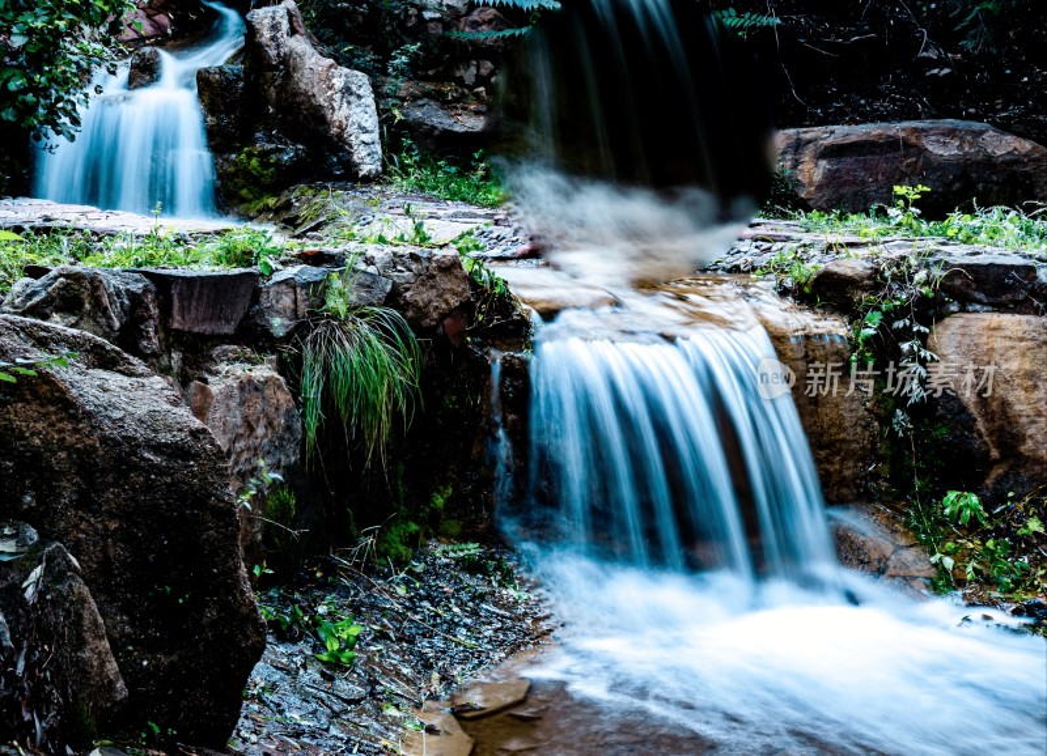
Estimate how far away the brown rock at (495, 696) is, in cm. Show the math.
Endpoints: (450, 707), (530, 687)
Real size ≈ 30.8 cm
Apparent size = √((530 − 450)² + (707 − 687)²) = 82 px
Focal length ≈ 790 px
Distance from the camera = focal length × real size ÷ apparent size = 790 × 30.8 ÷ 82 = 296.7 cm
